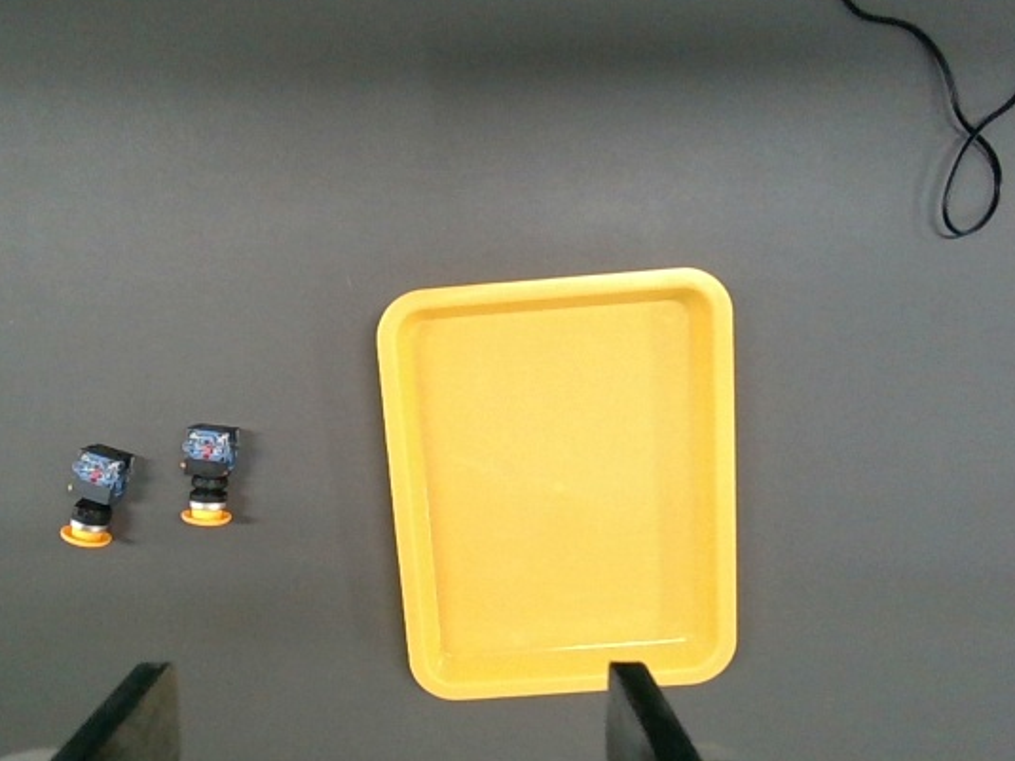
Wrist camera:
How much is the width of the yellow tray near (x=564, y=473)?
a: 373mm b: 265mm c: 133mm d: 188mm
-> b
How far from the yellow buttons near (x=95, y=494) is the yellow tray near (x=564, y=473)?
a: 609mm b: 377mm c: 233mm
-> b
